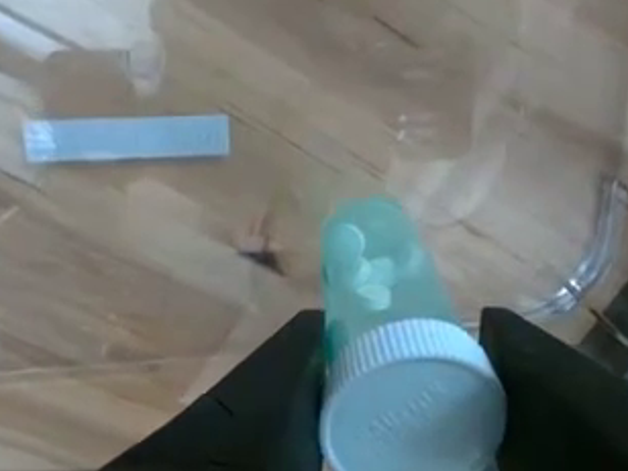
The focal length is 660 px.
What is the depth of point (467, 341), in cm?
8.9
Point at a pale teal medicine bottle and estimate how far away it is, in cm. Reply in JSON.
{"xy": [374, 272], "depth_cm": 11.0}
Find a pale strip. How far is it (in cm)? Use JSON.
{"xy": [127, 139], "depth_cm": 14.8}
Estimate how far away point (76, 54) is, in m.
0.14
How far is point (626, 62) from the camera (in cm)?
15.9
